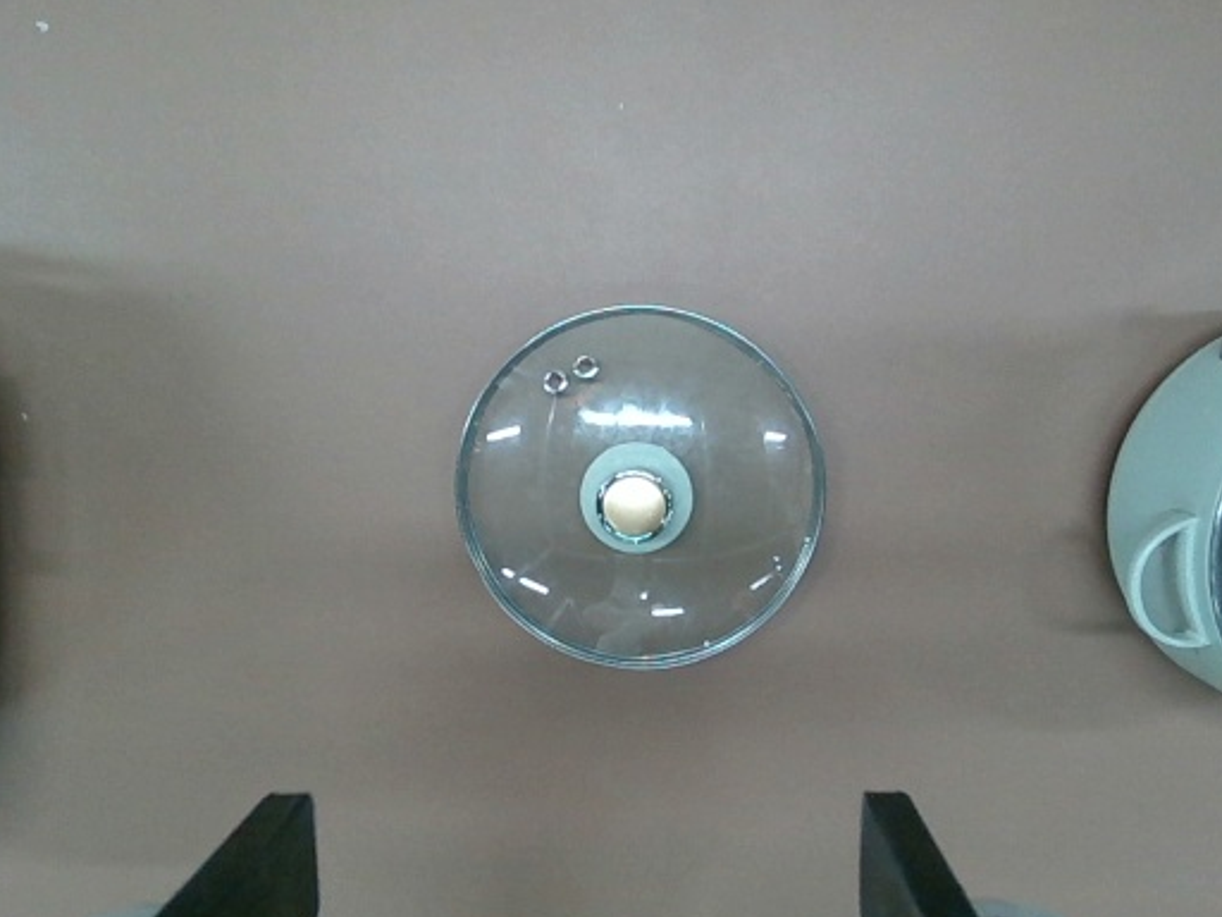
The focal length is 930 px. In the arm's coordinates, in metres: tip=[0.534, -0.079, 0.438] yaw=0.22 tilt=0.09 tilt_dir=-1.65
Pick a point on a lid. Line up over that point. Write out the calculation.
Lid: at (638, 466)
Where the gripper would land: (649, 450)
Error right in the picture ≈ -0.007 m
Error up in the picture ≈ -0.009 m
Picture right, in the arm's axes = (cos(yaw), sin(yaw)) = (cos(0.22), sin(0.22)) = (0.976, 0.218)
Picture up, in the arm's axes = (-sin(yaw), cos(yaw)) = (-0.218, 0.976)
Move = error right * picture right + error up * picture up = -0.007 * (0.976, 0.218) + (-0.009) * (-0.218, 0.976) = (-0.005, -0.010) m
New position = tip + move = (0.534, -0.079) + (-0.005, -0.010) = (0.529, -0.089) m
Distance to move = sqrt((-0.005)^2 + (-0.010)^2) = 0.011 m
Lined up already (within 0.02 m)? 0.011 < 0.02, so yes
